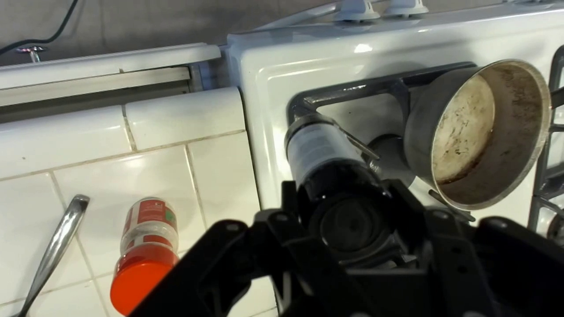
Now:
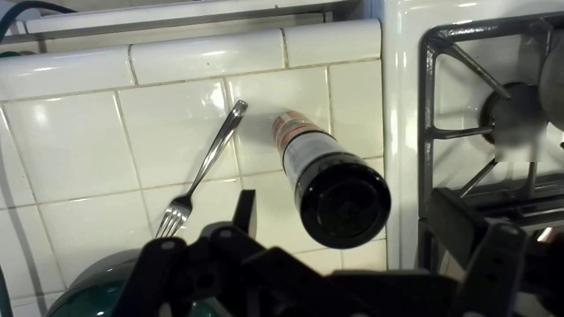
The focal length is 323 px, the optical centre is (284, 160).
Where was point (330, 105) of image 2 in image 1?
[195, 185]
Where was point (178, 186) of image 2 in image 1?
[7, 306]
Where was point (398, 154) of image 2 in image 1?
hidden
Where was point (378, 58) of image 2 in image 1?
[243, 130]
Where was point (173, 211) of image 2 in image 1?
out of view
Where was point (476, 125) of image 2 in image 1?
hidden
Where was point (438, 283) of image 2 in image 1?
on the gripper
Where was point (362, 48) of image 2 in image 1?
[224, 121]
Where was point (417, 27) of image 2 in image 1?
[282, 93]
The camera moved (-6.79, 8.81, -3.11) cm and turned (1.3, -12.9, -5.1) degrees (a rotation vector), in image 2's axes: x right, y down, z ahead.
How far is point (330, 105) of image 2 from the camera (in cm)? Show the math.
Same point in image 1: (195, 185)
Lens distortion: small
With the camera's turn undone = (195, 185) rotated by (-1.3, 12.9, 5.1) degrees = (268, 187)
Parallax in y = 187 − 105 = 82 px
Pixels from centre = 187 − 160 = 27 px
Depth = (focal length × move down − pixels from centre × move ahead) ÷ parallax = (323 × 8.81 − 27 × (-3.11)) ÷ 82 = (2845.63 − (-83.97)) ÷ 82 = 2929.6 ÷ 82 = 35.7 cm
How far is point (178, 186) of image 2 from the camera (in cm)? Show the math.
Same point in image 1: (7, 306)
Lens distortion: small
With the camera's turn undone = (7, 306) rotated by (-1.3, 12.9, 5.1) degrees = (103, 274)
Parallax in y = 274 − 186 = 88 px
Pixels from centre = 274 − 160 = 114 px
Depth = (focal length × move down − pixels from centre × move ahead) ÷ parallax = (323 × 8.81 − 114 × (-3.11)) ÷ 88 = (2845.63 − (-354.54)) ÷ 88 = 3200.17 ÷ 88 = 36.4 cm
